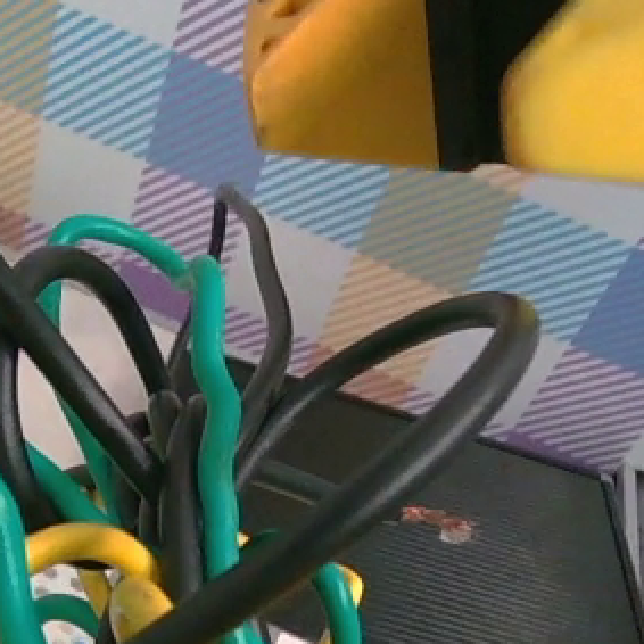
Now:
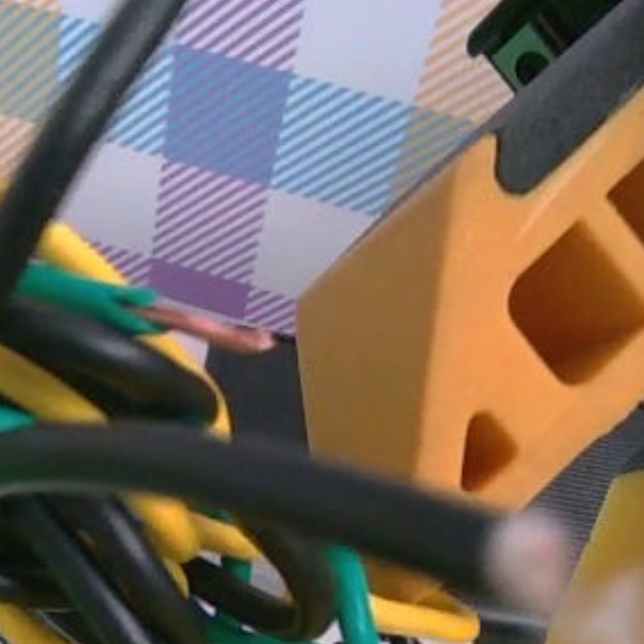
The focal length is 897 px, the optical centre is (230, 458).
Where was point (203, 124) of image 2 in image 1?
[190, 134]
